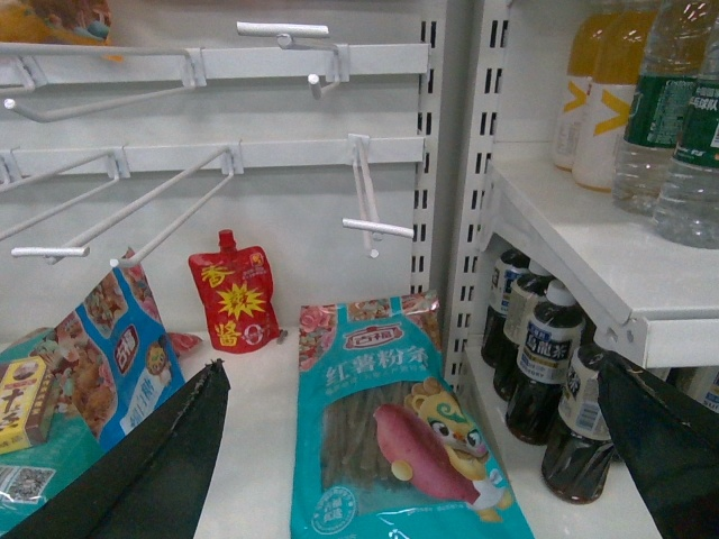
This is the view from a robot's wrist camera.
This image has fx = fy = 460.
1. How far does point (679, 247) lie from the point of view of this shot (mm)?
Approximately 347 millimetres
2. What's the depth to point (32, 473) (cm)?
Approximately 37.5 centimetres
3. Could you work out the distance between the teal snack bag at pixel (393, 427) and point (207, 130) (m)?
Approximately 0.393 metres
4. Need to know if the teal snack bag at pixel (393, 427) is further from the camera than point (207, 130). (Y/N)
N
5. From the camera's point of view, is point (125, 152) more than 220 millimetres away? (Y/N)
Y
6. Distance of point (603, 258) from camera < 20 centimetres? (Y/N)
N
